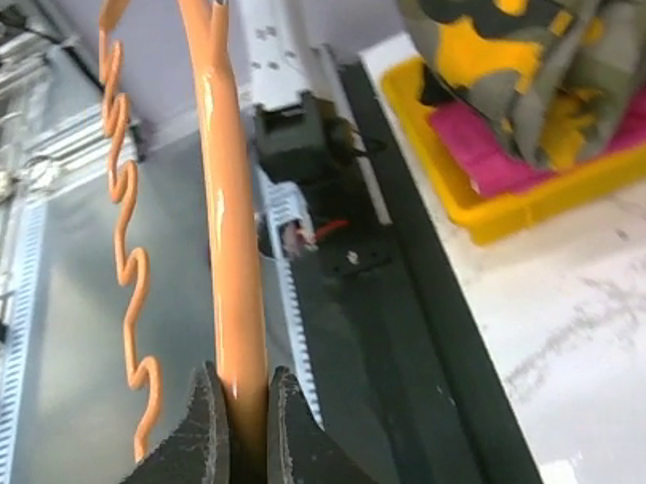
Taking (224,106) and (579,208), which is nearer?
(224,106)

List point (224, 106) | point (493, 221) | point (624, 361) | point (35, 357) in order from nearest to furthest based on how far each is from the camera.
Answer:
point (224, 106), point (624, 361), point (493, 221), point (35, 357)

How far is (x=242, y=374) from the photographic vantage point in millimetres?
122

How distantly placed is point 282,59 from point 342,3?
1.096 ft

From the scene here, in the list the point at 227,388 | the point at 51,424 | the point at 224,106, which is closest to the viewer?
the point at 227,388

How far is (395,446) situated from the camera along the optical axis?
504 millimetres

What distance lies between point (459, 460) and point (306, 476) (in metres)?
0.436

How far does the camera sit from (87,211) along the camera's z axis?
2.860ft

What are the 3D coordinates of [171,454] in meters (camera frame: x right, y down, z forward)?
(-0.023, 0.032, 0.090)

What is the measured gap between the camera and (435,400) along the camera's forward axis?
1.704ft

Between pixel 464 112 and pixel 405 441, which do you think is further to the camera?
pixel 464 112

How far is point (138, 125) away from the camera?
917 mm

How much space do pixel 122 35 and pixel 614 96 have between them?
2.042 ft

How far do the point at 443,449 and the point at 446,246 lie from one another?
0.666ft

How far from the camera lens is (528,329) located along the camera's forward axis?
0.534m

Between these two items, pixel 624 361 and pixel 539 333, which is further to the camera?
pixel 539 333

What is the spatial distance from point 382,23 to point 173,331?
517 mm

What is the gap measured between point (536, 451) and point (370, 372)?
0.150m

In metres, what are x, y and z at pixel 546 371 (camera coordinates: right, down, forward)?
(0.176, 0.104, 0.506)

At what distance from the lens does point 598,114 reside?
487 mm

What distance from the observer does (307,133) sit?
1.884 ft

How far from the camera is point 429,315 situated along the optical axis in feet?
1.897

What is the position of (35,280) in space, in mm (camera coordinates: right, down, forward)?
(-391, 51, 816)
